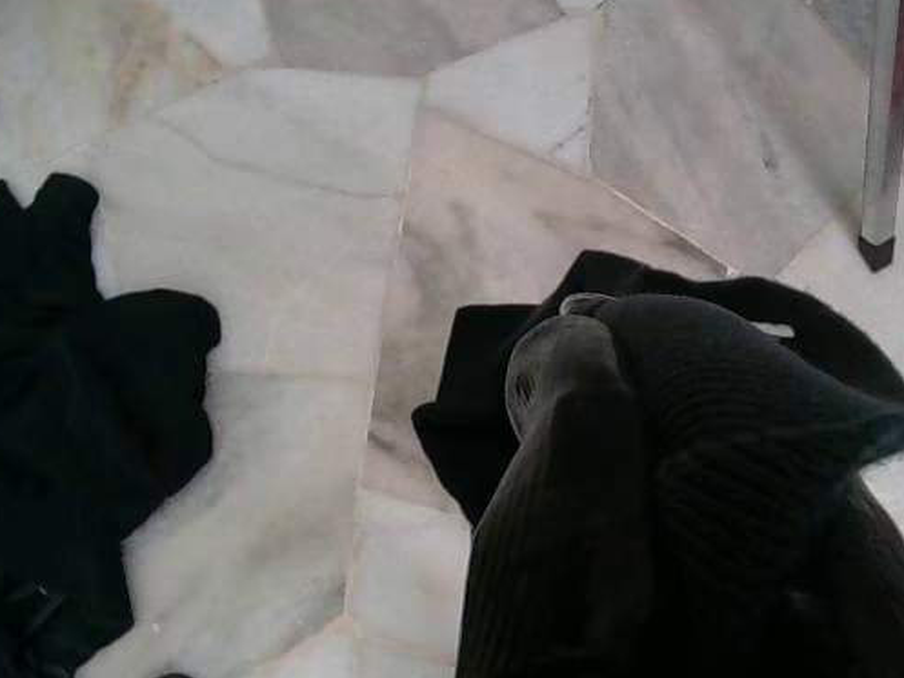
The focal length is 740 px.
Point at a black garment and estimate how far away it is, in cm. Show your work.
Position in the image: (77, 424)
Edges: (82, 182), (82, 662)
Span in the image = 662 - 182 = 480 px
Physical span: about 44.9 cm
Distance = focal length * physical span / span in the image = 740 * 44.9 / 480 = 69.2 cm
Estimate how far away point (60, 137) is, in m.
0.749
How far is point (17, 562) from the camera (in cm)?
63.1
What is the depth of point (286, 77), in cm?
75.1
